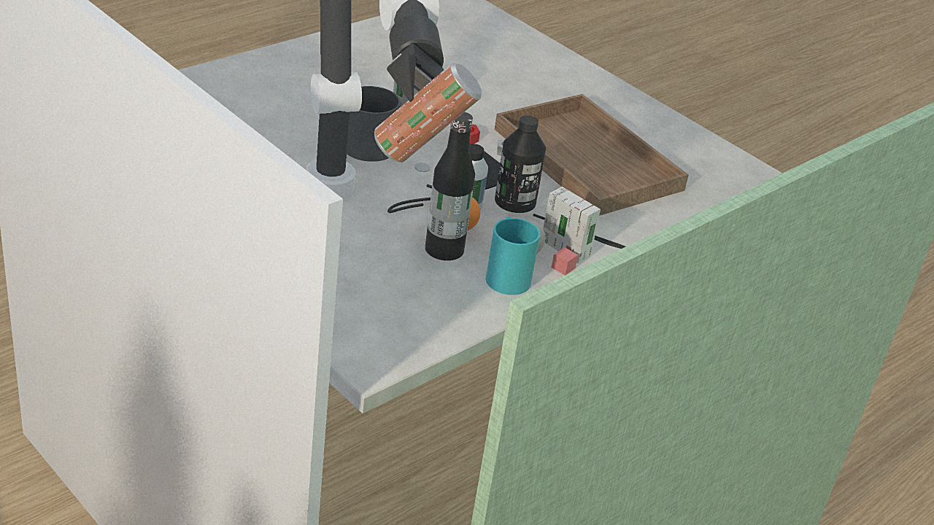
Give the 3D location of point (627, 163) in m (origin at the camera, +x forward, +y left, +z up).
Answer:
(2.239, -0.275, 0.170)

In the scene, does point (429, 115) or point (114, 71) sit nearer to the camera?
point (429, 115)

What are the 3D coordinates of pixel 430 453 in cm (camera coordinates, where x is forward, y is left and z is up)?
(262.7, 7.3, -38.6)

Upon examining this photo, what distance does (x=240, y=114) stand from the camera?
222.4 cm

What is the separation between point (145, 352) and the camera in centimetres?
195.2

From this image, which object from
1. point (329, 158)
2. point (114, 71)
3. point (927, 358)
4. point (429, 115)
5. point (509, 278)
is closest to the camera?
point (429, 115)

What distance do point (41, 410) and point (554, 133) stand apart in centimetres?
107.3

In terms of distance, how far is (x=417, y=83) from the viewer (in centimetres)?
160.9

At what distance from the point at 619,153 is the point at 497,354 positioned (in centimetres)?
77.6

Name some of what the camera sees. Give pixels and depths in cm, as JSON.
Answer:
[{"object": "bottle", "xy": [520, 168], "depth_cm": 203.1}]

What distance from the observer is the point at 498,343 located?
1.845m

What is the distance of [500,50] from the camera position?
2534 mm

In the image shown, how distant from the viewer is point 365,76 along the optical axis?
2387 millimetres

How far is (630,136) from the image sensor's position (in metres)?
2.271

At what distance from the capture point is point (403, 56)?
1574mm

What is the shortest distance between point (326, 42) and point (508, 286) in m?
0.450

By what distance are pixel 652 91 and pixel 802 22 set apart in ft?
2.879

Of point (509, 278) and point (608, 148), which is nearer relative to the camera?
point (509, 278)
